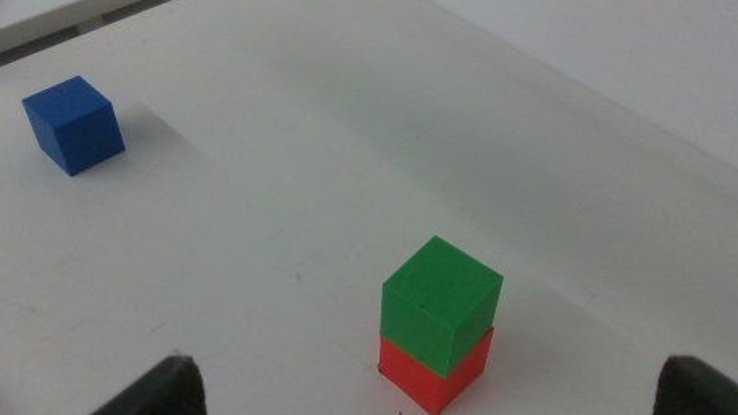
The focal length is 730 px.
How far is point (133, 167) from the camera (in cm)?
61.3
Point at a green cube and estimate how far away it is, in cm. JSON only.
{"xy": [443, 289], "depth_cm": 41.1}
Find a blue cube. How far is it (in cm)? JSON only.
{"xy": [70, 108], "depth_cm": 59.0}
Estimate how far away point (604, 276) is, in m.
0.56
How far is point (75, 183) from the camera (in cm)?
59.8
